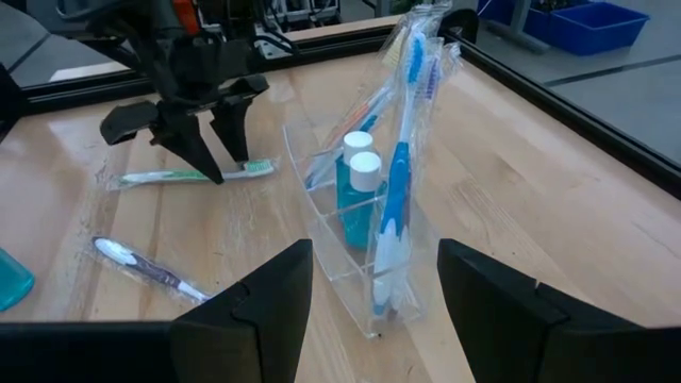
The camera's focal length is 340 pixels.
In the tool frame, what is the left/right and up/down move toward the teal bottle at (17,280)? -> left: 28.5cm, down: 11.5cm
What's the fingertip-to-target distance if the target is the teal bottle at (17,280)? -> 34.1cm
